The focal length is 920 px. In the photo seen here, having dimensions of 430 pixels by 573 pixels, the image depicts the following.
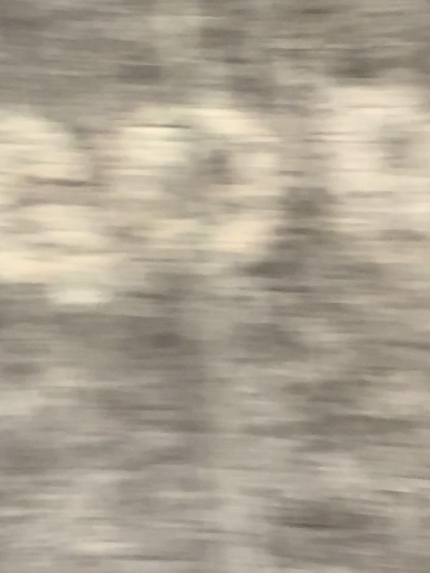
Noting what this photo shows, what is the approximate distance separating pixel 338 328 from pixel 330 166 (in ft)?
1.15

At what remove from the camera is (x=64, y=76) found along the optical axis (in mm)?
1979

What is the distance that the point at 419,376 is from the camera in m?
1.98

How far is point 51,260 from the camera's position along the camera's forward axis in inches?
79.0

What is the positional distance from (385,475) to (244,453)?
1.01 ft

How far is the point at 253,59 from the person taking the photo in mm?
1955

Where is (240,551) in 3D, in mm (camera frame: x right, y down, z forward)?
(54, 572, 2015)

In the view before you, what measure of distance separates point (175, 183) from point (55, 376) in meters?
0.50

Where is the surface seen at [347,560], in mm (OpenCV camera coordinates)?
(284, 588, 2004)

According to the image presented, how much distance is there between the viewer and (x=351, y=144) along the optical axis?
1959 millimetres

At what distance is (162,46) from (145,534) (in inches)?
41.7

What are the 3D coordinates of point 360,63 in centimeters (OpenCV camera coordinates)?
(31, -48, 195)

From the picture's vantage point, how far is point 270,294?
1.98m

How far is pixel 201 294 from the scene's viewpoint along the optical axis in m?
1.99

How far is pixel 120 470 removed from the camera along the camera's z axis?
2022 mm

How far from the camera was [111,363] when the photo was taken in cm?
201
